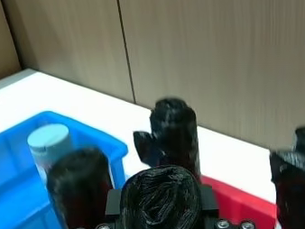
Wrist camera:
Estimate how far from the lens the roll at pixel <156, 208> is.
It's roughly 5.8 inches from the lens.
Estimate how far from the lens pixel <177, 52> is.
It's roughly 20.7 inches from the lens.
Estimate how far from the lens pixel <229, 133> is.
It's roughly 20.8 inches from the lens.
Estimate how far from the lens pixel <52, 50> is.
It's roughly 30.5 inches from the lens.
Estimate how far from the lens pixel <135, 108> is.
It's roughly 25.2 inches from the lens.
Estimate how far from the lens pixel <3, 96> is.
It's roughly 30.1 inches from the lens.
